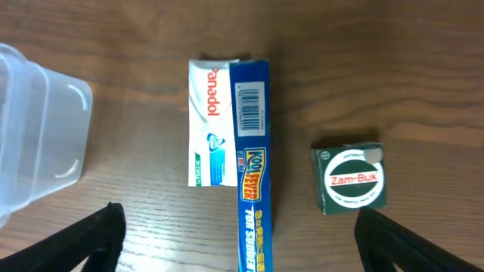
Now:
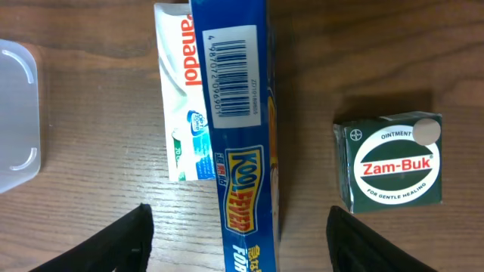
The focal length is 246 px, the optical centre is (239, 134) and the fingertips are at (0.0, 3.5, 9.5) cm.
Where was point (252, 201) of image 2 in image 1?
[258, 180]
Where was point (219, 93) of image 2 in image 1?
[242, 116]
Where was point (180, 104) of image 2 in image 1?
[202, 128]
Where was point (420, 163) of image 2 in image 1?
[370, 177]
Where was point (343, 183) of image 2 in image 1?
[317, 192]
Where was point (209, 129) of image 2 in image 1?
[235, 137]
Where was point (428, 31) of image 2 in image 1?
[371, 88]
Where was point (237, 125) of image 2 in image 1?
[252, 135]
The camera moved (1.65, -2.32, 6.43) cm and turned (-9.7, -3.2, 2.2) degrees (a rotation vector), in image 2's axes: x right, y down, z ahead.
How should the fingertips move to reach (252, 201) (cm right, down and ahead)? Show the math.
Same point in image 1: (258, 180)
Lens distortion: small
With the camera's turn undone = (258, 180) rotated by (9.7, 3.2, -2.2) degrees = (272, 137)
Shift in y = 137 - 201 = -64 px
Pixels from centre = 137 - 134 = 3 px
Depth = (focal length * move down - pixels from centre * move ahead) / shift = (246 * (-2.32) - 3 * 6.43) / (-64) = (-570.72 - 19.29) / (-64) = -590.01 / (-64) = 9.2 cm
Right of the camera = (x - centre x) * depth / focal length = (252 - 239) * 9.2 / 246 = 0.5 cm
Down from the camera = (y - centre y) * depth / focal length = (201 - 134) * 9.2 / 246 = 2.5 cm
From the fingertips = (right, down, depth) - fingertips = (0.5, 2.5, 9.2) - (0.0, 3.5, 9.5) = (0.5, -1.0, -0.3) cm
Between the fingers? yes
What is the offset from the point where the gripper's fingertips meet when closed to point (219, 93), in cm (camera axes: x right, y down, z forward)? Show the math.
Same point in image 1: (242, 116)
Lens distortion: small
With the camera's turn undone = (242, 116) rotated by (9.7, 3.2, -2.2) degrees = (255, 73)
Shift in x = 255 - 219 = 36 px
Pixels from centre = 255 - 239 = 16 px
Depth = (focal length * move right - pixels from centre * move ahead) / shift = (246 * 1.65 - 16 * 6.43) / 36 = (405.9 - 102.88) / 36 = 303.02 / 36 = 8.4 cm
Right of the camera = (x - centre x) * depth / focal length = (219 - 239) * 8.4 / 246 = -0.7 cm
Down from the camera = (y - centre y) * depth / focal length = (93 - 134) * 8.4 / 246 = -1.4 cm
From the fingertips = (right, down, depth) - fingertips = (-0.7, -1.4, 8.4) - (0.0, 3.5, 9.5) = (-0.7, -4.9, -1.1) cm
Between the fingers? no
